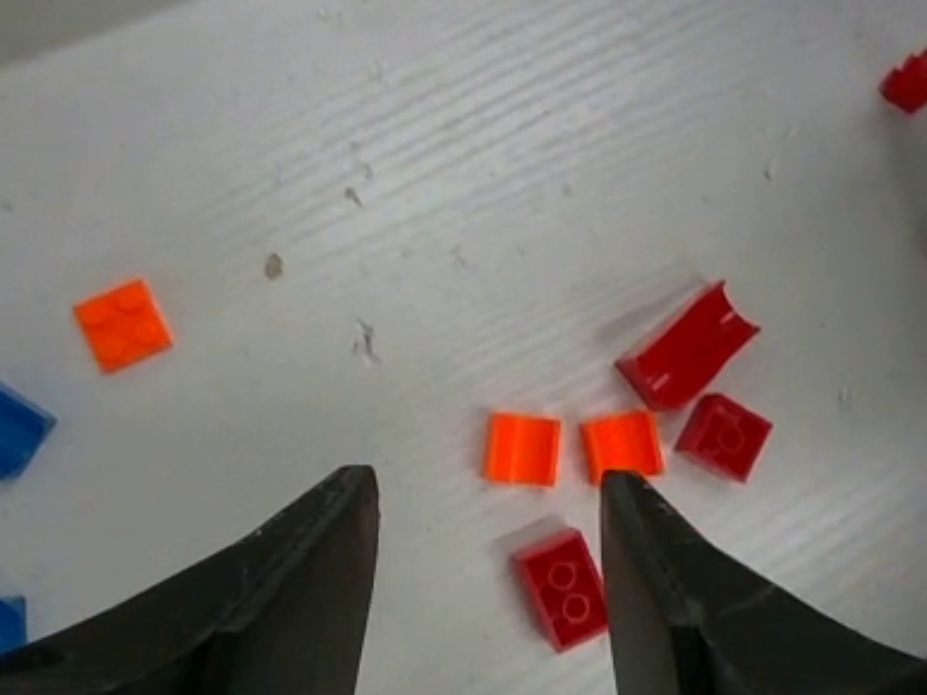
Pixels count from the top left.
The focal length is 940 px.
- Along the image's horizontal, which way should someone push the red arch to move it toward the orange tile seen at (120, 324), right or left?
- left
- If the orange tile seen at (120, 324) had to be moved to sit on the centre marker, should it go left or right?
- right
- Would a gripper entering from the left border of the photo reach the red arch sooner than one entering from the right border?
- no
